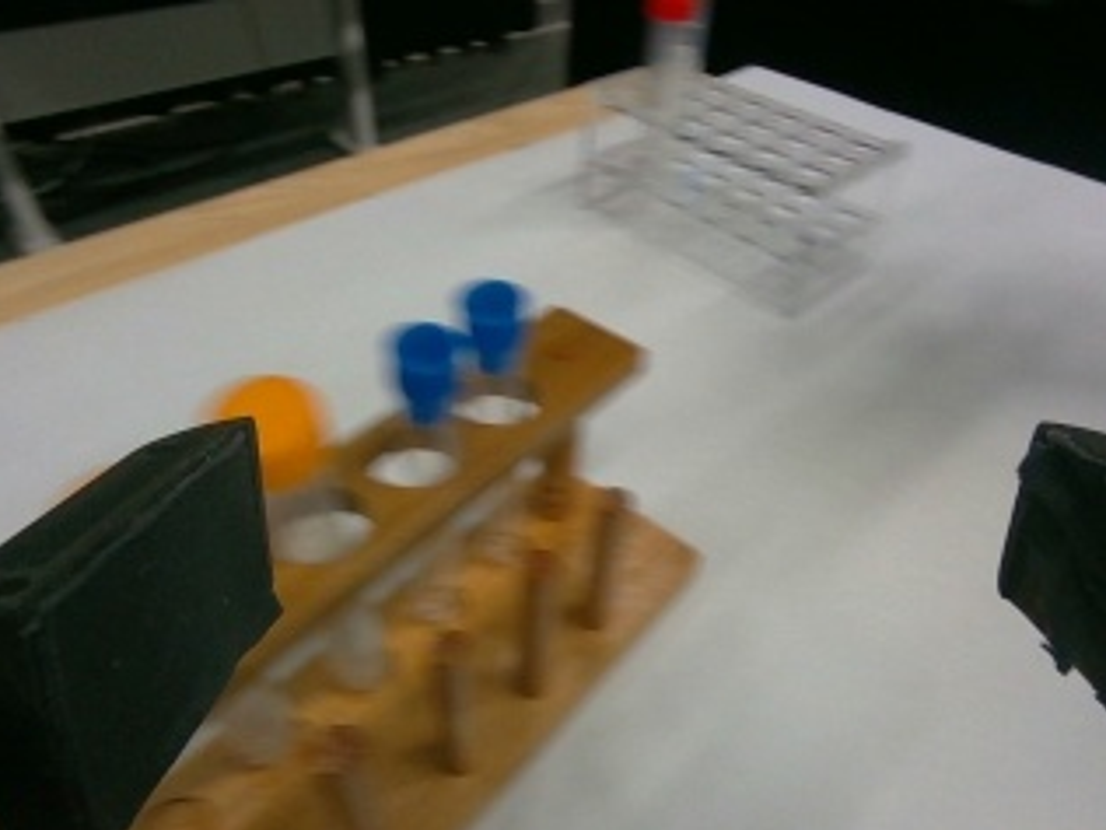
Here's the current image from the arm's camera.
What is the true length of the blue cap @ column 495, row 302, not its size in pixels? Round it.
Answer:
about 0.02 m
